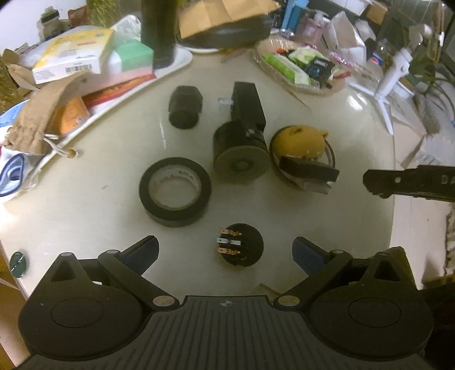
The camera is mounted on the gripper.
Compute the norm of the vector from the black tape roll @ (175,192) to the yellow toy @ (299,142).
14.6 cm
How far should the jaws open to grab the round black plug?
4.1 cm
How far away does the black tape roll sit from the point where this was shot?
22.3 cm
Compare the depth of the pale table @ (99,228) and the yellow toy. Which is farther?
the yellow toy
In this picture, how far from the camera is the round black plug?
18.1 cm
